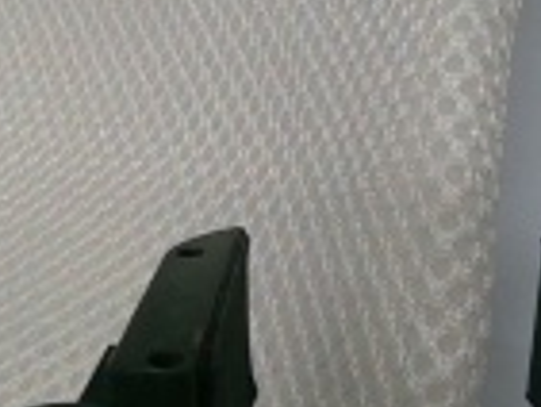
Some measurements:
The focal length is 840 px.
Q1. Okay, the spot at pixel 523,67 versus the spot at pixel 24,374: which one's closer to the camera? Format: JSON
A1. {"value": "spot at pixel 24,374"}

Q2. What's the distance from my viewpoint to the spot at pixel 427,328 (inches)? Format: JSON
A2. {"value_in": 4.2}

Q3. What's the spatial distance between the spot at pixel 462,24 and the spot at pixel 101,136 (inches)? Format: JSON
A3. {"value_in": 3.2}

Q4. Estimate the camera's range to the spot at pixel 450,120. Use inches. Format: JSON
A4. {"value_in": 5.0}

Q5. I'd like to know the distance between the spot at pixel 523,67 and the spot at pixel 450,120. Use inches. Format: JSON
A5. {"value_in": 1.9}

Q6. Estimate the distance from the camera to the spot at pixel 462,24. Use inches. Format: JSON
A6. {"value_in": 5.4}

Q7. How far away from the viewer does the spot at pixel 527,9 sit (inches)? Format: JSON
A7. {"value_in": 7.0}

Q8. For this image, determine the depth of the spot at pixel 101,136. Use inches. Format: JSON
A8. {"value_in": 7.1}

